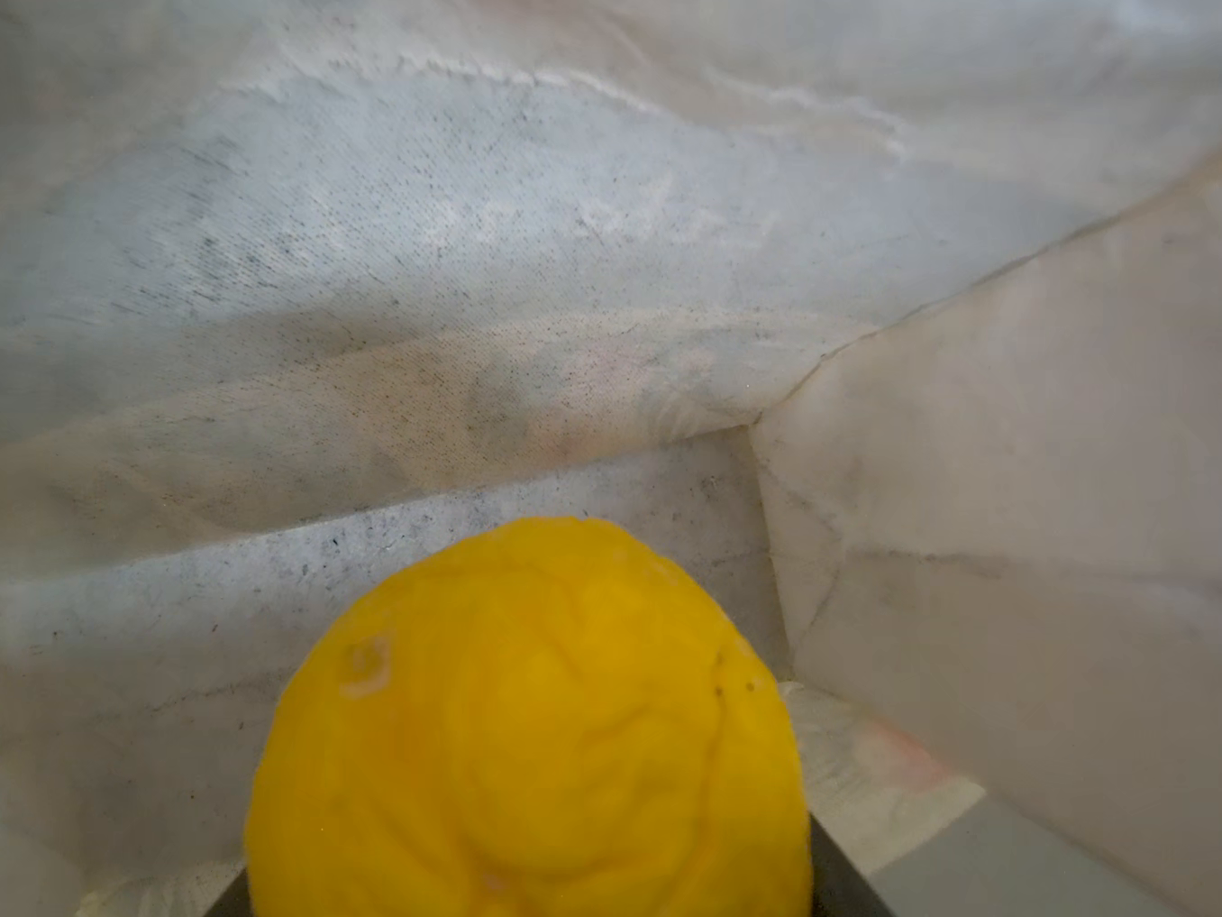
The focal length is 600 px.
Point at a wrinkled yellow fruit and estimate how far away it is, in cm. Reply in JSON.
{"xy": [529, 823], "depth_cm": 5.5}
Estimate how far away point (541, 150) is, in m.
0.085
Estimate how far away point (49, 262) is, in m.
0.087
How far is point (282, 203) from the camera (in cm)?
8.8
